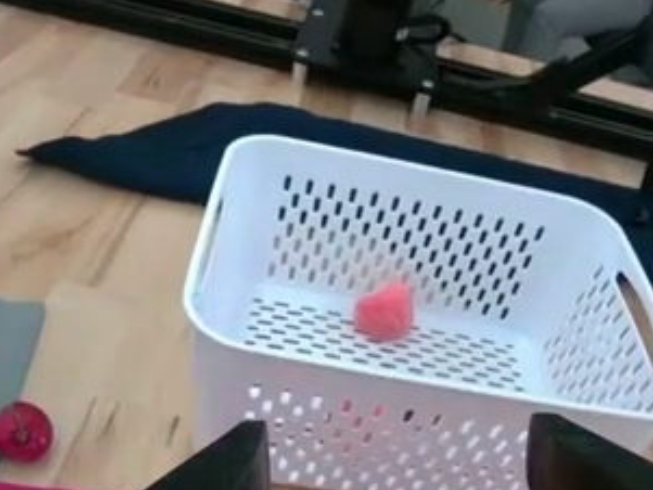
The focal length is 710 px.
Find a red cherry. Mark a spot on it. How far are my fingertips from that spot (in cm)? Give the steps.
Where the fingertips would meet: at (395, 448), depth ~ 11.0 cm
Red cherry: at (22, 428), depth ~ 27.5 cm
Ahead = object depth - fingertip depth = 27.5 - 11.0 = 16.5 cm
Right of the fingertips ~ -13.1 cm
Down from the fingertips ~ 2.1 cm
Total distance = sqrt(ahead**2 + right**2 + down**2) = sqrt(16.5**2 + (-13.1)**2 + 2.1**2) = 21.2 cm
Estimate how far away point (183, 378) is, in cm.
32.7
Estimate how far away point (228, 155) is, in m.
0.316
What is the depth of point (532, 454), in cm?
10.4
